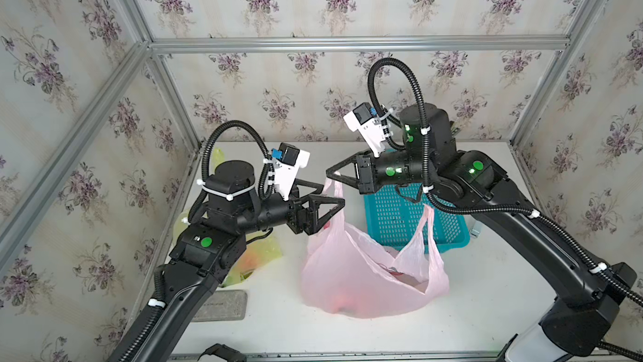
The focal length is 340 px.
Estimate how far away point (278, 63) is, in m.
1.033
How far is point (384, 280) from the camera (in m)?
0.638
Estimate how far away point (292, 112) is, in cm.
116.5
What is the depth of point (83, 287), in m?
0.740
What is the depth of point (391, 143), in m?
0.574
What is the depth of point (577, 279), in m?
0.422
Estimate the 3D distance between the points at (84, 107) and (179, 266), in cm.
51.9
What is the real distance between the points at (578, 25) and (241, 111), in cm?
103.2
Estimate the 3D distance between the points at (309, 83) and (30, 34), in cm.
65.4
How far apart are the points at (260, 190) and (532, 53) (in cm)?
92.7
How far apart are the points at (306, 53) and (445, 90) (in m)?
0.464
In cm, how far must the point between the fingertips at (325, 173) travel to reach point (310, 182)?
5.1
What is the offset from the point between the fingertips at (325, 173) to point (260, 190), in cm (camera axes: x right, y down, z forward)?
-9.8, 2.8, -7.6
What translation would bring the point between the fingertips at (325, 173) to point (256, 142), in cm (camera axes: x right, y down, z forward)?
-10.7, -5.0, -6.6
